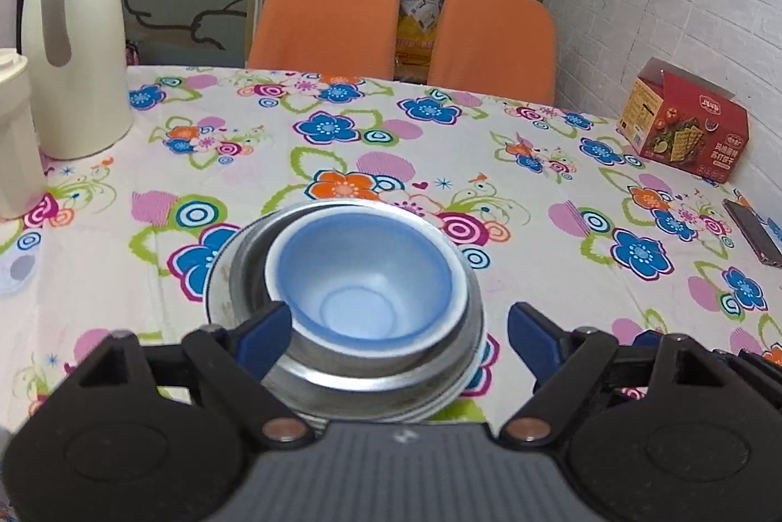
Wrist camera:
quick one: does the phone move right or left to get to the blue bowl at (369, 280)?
left
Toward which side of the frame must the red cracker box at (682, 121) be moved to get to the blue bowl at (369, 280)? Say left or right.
left
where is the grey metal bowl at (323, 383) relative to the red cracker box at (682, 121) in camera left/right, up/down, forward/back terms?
left 19.8 in, then down 8.9 in, then back 16.1 in
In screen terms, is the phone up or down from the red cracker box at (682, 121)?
down
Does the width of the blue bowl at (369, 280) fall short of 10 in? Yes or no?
yes
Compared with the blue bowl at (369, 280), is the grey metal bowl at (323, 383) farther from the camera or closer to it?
closer
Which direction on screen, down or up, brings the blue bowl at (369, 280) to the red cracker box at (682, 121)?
up
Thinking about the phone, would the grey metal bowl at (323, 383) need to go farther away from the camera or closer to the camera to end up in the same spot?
farther
